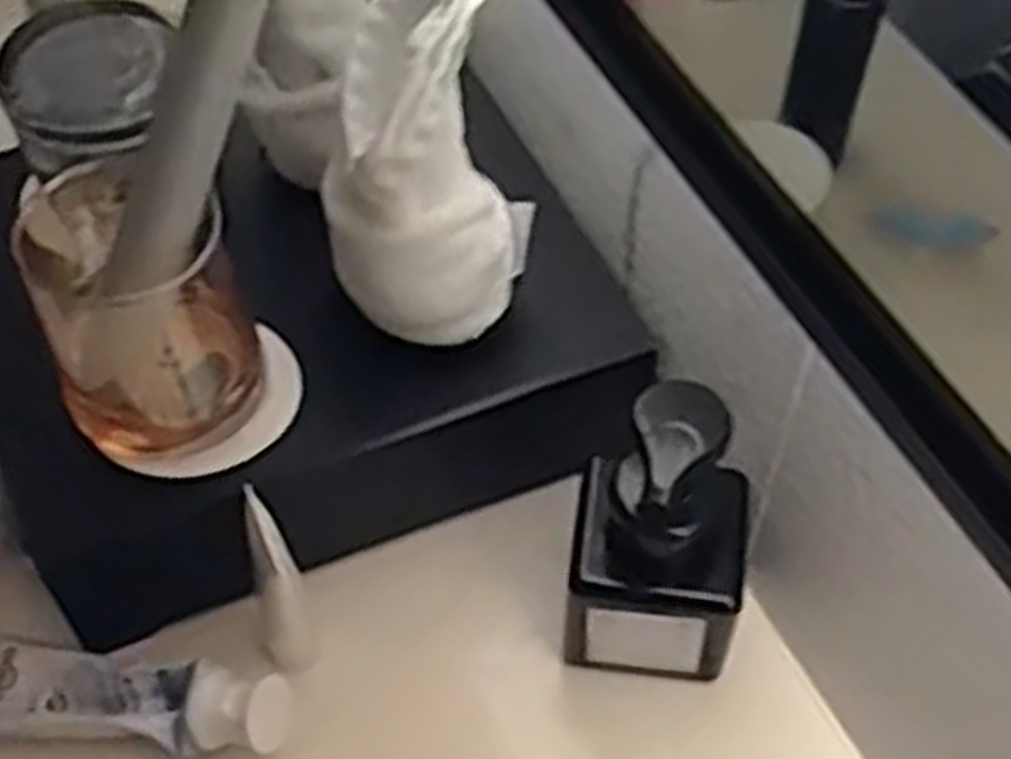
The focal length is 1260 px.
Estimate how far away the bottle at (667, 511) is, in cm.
48.3
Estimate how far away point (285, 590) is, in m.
0.482
